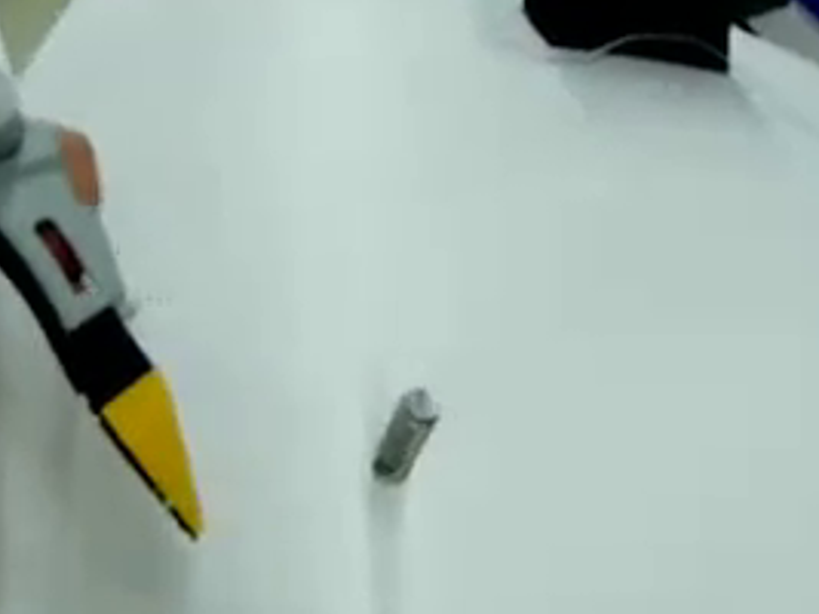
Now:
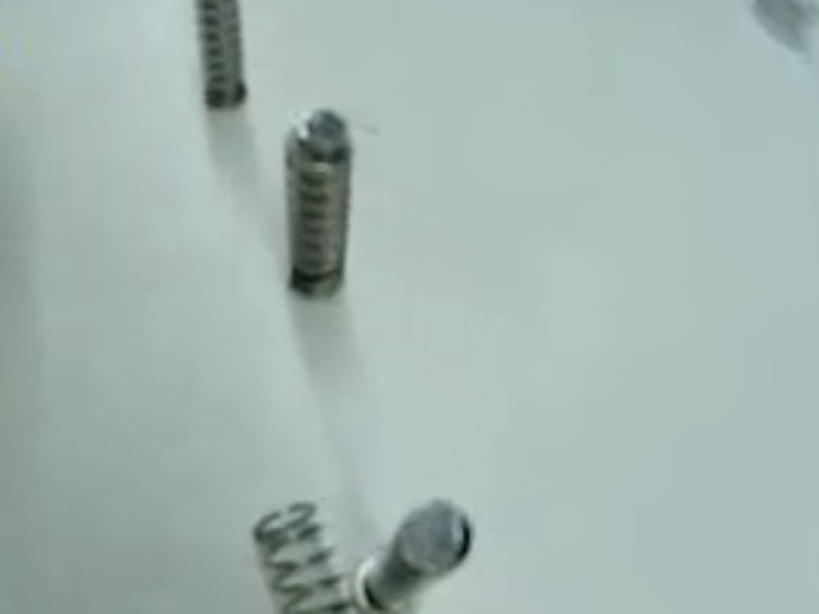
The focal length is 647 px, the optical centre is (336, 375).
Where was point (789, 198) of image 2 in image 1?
out of view
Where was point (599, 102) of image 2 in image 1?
[686, 514]
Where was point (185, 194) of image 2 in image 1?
[333, 559]
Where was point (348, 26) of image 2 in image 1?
[505, 381]
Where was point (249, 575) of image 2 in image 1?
out of view
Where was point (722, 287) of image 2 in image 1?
out of view
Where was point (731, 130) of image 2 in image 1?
[785, 544]
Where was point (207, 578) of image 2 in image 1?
out of view
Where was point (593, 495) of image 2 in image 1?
out of view
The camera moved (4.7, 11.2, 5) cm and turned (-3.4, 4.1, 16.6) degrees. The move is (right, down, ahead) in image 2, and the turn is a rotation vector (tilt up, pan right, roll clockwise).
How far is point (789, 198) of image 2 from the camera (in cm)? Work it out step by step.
In image 1: out of view, so can't triangulate
Depth by eye ≈ 21.7 cm
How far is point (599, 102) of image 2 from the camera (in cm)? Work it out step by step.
In image 1: (686, 514)
Lens distortion: too large to triangulate
Depth by eye ≈ 22.9 cm
